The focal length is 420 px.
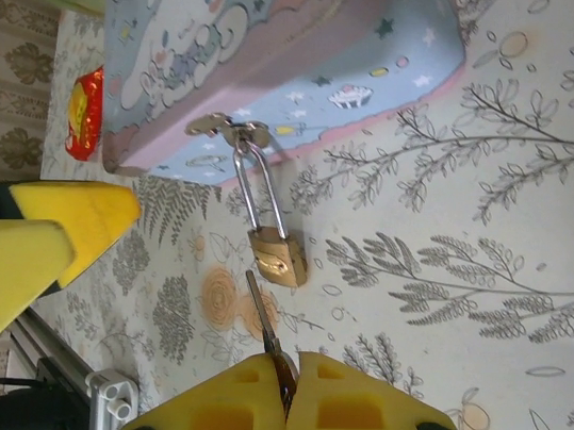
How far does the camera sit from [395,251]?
17.5cm

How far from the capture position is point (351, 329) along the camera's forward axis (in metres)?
0.19

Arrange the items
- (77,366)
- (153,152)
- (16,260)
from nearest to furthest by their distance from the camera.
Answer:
(16,260)
(153,152)
(77,366)

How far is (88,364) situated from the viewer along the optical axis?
16.31 inches

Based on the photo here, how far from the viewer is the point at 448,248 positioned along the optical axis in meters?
0.16

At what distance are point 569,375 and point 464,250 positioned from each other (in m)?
0.05

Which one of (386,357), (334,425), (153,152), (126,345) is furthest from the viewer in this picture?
(126,345)

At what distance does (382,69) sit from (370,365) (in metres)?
0.12

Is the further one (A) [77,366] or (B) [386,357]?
(A) [77,366]

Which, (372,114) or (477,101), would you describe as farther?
(372,114)

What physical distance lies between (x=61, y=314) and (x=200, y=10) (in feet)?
1.48

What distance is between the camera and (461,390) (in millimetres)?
150

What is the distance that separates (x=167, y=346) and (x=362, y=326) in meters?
0.18

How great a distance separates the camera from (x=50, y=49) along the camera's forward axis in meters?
0.70

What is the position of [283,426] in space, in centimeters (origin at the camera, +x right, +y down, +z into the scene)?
(0.0, 3.2, 6.3)

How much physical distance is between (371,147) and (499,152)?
0.06 m

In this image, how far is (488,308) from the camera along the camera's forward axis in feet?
0.48

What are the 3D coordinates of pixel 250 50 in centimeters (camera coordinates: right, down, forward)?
(-1.2, -5.4, 13.7)

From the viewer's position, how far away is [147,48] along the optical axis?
198mm

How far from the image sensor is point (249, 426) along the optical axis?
0.233ft

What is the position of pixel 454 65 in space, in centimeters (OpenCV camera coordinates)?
(6.3, -5.6, 15.7)

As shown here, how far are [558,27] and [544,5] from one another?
10mm

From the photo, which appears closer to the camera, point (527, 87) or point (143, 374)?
point (527, 87)
